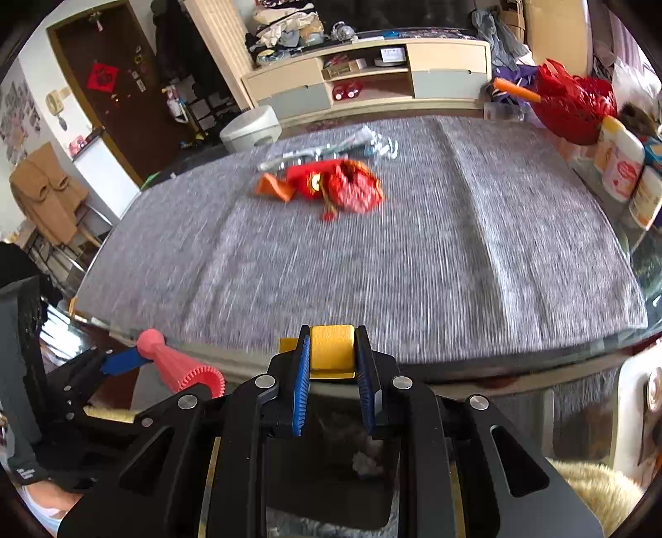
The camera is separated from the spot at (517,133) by 29.4 centimetres.
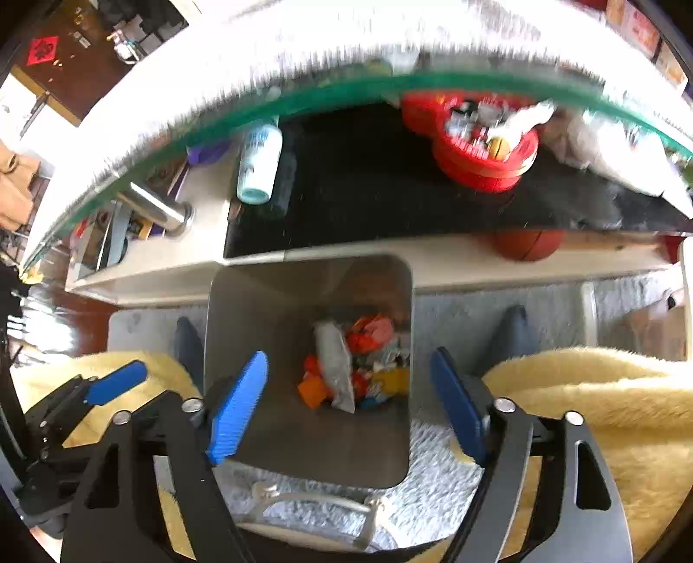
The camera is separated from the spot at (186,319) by 51.9 centimetres.
